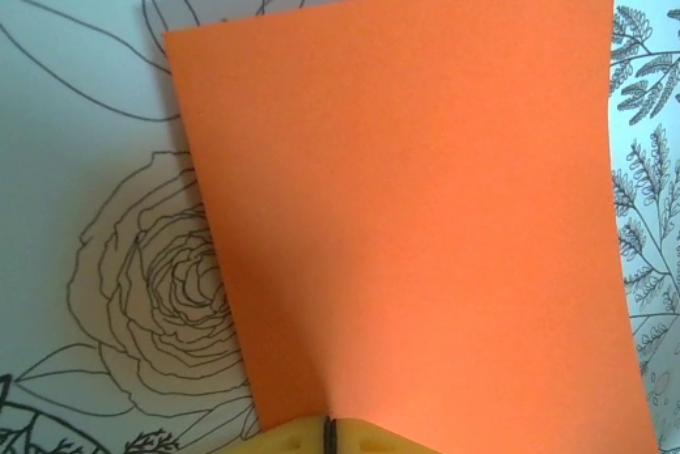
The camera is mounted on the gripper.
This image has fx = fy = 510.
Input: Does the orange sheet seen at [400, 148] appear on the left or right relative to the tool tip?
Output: Easy: right.
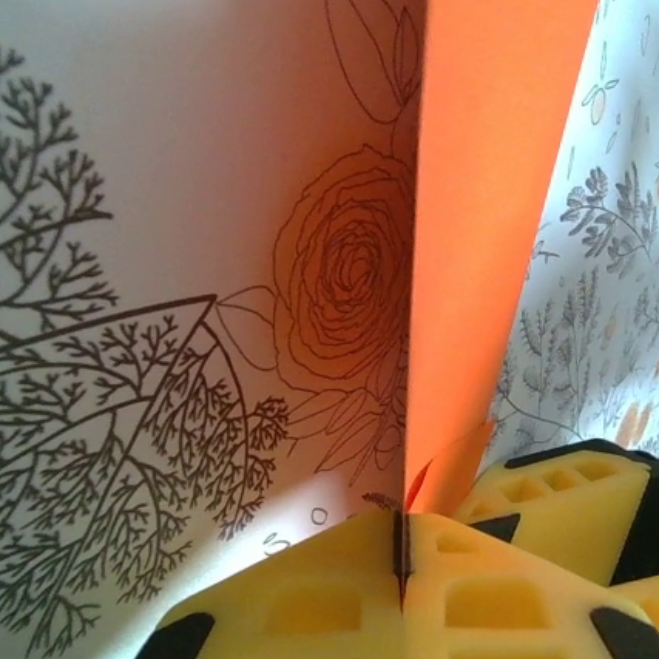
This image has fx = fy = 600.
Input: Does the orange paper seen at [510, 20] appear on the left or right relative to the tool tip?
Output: Easy: right.
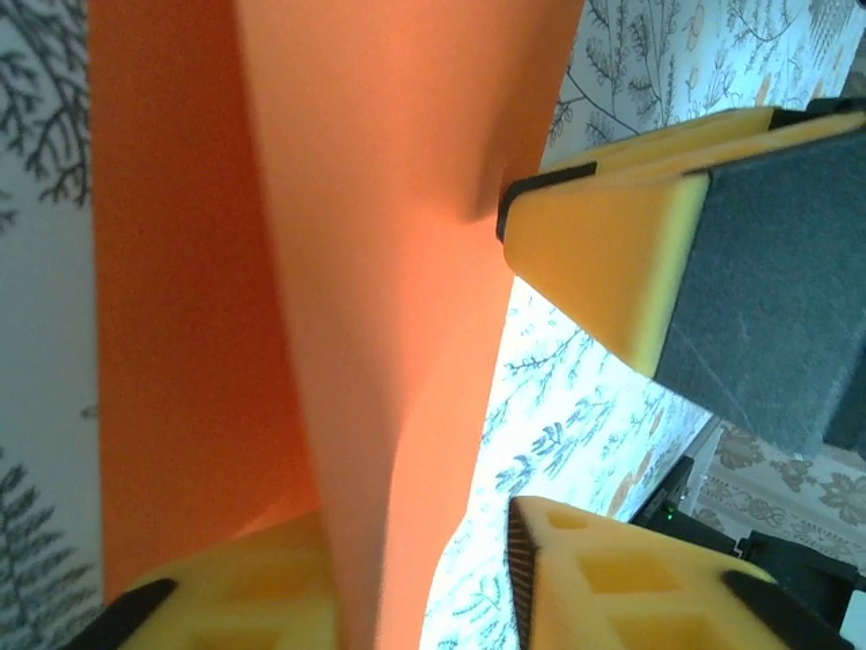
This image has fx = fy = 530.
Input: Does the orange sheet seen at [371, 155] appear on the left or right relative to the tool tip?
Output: Easy: left.
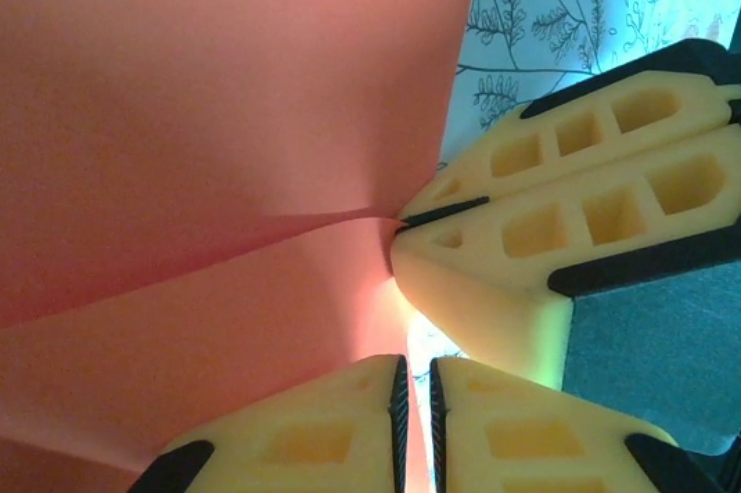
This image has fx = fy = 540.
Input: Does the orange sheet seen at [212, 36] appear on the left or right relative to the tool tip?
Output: Easy: left.
